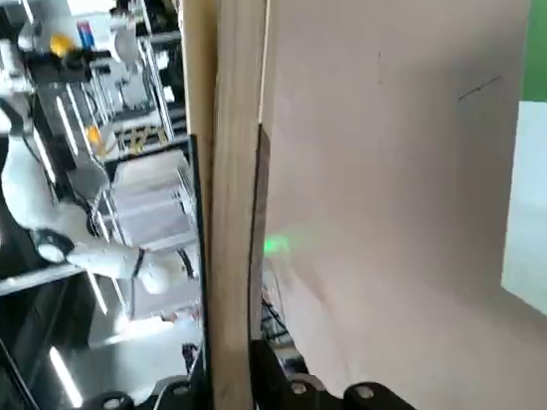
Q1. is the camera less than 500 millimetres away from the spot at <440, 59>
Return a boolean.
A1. true

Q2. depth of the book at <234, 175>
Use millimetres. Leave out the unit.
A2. 104

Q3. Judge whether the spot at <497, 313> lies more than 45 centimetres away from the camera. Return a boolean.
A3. false

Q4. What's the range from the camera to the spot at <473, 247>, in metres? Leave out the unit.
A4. 0.340

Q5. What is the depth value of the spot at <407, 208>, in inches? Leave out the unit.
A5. 16.6

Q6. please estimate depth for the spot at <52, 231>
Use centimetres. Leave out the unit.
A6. 96.2

